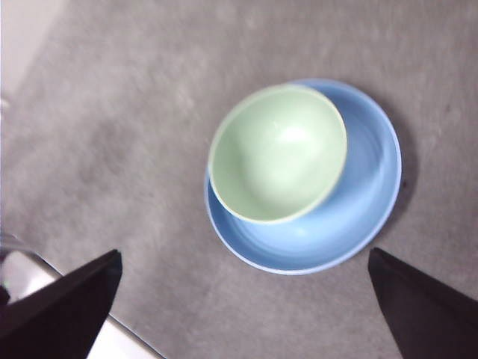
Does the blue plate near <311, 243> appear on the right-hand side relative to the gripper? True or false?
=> True
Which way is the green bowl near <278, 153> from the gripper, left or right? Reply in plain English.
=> For alignment with the green bowl near <278, 153>, the direction of travel is right.
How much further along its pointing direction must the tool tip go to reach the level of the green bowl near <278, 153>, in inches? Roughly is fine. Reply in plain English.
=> Along the gripper's pointing direction, the green bowl near <278, 153> lies ahead of the fingertips by 10in.
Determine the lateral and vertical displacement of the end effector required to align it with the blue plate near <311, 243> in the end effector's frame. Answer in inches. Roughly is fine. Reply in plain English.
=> The in-plane displacement from the gripper axis to the blue plate near <311, 243> amounts to 2in right and 4in down.
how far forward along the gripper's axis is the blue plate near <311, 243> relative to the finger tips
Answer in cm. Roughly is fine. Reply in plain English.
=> Along the gripper's pointing direction, the blue plate near <311, 243> lies ahead of the fingertips by 17cm.
